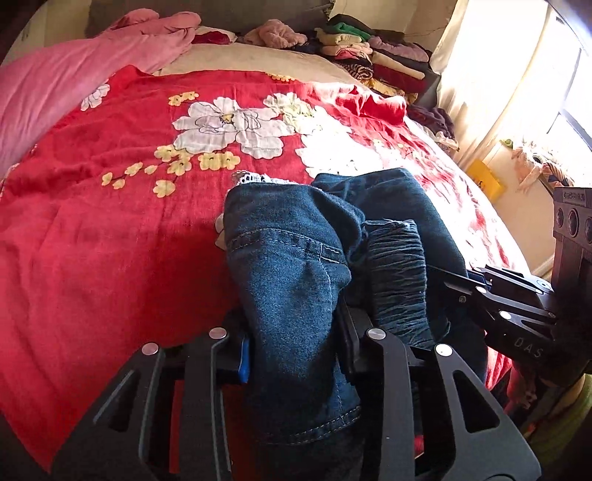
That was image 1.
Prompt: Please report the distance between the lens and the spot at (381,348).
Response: 0.068 m

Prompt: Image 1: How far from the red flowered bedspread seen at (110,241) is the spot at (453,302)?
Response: 0.253 m

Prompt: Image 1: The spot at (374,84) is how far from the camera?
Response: 1.354 m

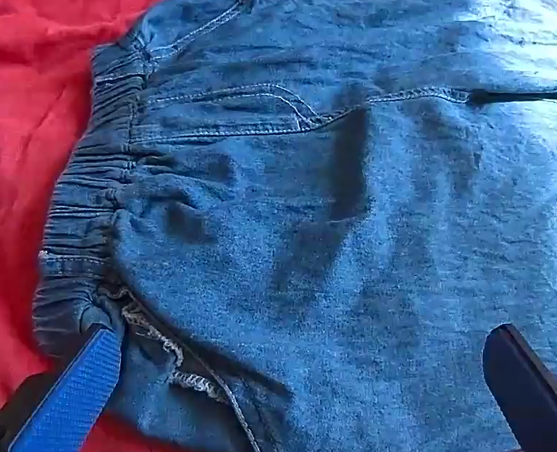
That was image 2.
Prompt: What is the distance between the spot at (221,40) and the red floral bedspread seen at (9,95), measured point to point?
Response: 0.161 m

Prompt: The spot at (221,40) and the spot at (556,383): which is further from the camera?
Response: the spot at (221,40)

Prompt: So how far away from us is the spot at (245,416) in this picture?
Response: 0.148 m

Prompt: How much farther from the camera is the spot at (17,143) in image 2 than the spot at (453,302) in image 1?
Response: 0.120 m

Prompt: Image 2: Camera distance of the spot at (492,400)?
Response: 0.159 m

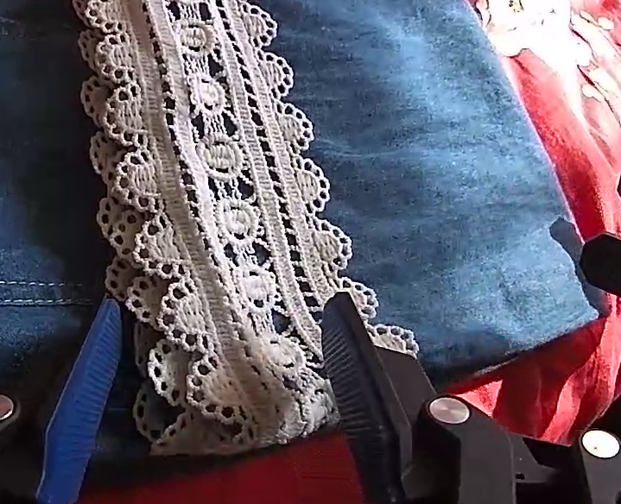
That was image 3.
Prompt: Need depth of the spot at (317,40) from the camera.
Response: 0.181 m

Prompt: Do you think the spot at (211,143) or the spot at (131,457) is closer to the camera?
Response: the spot at (131,457)

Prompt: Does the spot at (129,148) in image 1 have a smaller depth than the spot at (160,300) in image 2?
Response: no

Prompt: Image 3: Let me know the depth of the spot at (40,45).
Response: 0.149 m

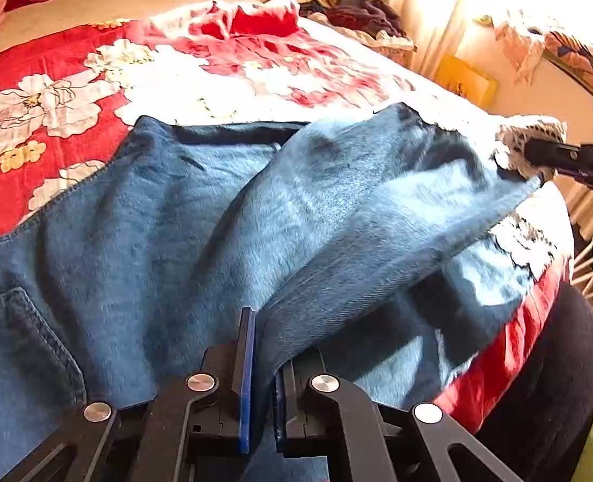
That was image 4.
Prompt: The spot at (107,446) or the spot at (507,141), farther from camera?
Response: the spot at (507,141)

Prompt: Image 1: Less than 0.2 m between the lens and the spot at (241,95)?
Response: no

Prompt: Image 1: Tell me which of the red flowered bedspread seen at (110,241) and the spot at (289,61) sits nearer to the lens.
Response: the red flowered bedspread seen at (110,241)

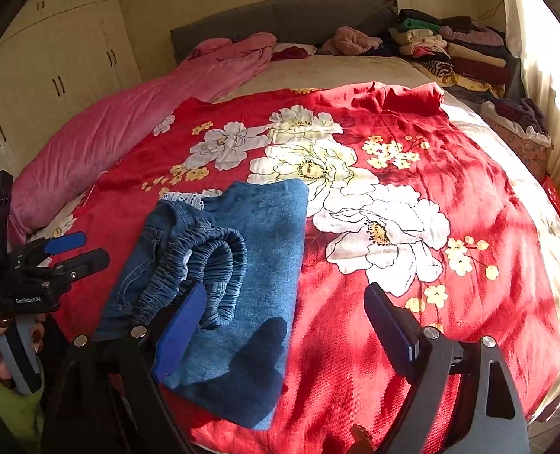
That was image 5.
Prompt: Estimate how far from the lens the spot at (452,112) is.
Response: 0.424 m

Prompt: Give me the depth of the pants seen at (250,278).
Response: 0.197 m

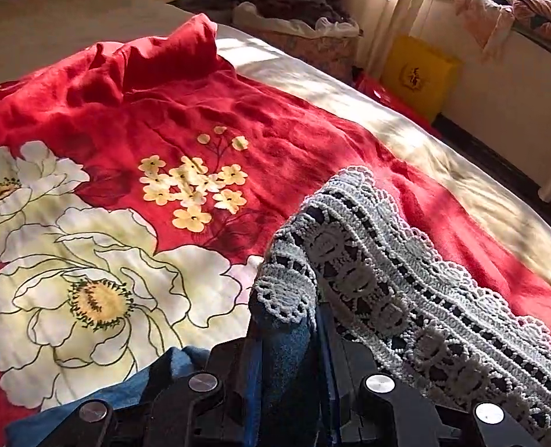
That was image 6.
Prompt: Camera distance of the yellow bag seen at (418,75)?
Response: 1.372 m

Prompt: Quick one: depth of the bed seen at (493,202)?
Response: 0.386 m

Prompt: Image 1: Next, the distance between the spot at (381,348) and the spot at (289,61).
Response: 1.158 m

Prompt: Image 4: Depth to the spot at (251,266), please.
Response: 0.158 m

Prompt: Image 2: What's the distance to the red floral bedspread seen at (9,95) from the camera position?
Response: 0.271 m

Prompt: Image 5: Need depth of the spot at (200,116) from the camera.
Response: 0.594 m

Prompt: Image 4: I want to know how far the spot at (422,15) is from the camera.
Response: 1.367 m

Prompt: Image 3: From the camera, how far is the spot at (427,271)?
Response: 0.178 m

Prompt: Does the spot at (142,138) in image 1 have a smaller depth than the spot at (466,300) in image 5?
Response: no

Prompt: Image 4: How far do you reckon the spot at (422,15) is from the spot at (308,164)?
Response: 1.771 m

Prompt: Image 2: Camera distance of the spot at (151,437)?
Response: 0.154 m

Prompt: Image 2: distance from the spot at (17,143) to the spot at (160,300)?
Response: 0.157 m

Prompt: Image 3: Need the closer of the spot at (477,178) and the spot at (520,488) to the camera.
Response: the spot at (520,488)

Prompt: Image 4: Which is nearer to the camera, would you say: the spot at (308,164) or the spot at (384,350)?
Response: the spot at (384,350)

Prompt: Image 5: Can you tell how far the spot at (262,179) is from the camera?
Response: 0.302 m

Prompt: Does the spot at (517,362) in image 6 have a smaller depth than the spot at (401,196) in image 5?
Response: yes

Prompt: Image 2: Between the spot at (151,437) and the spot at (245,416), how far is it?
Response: 0.041 m

